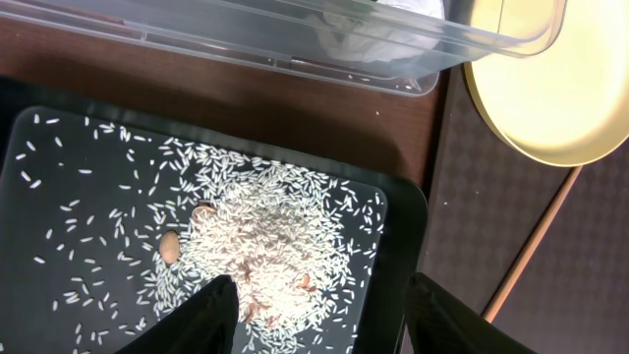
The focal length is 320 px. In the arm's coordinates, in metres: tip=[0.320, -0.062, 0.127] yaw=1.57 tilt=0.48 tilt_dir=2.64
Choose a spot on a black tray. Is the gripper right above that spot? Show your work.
Black tray: pixel (23, 96)
Where the gripper would land: (269, 219)
Error right in the picture ≈ -0.140 m
Error up in the picture ≈ 0.074 m
Picture right, in the arm's axes = (cos(yaw), sin(yaw)) = (cos(1.57), sin(1.57)) = (0.001, 1.000)
Picture up, in the arm's axes = (-sin(yaw), cos(yaw)) = (-1.000, 0.001)
Move = error right × picture right + error up × picture up = -0.140 × (0.001, 1.000) + 0.074 × (-1.000, 0.001) = (-0.074, -0.140) m
Target = tip + move = (0.320, -0.062) + (-0.074, -0.140) = (0.246, -0.202) m
Distance to move = √((-0.074)² + (-0.140)²) = 0.158 m
Lined up (within 0.02 m)? 0.158 ≥ 0.02, so no
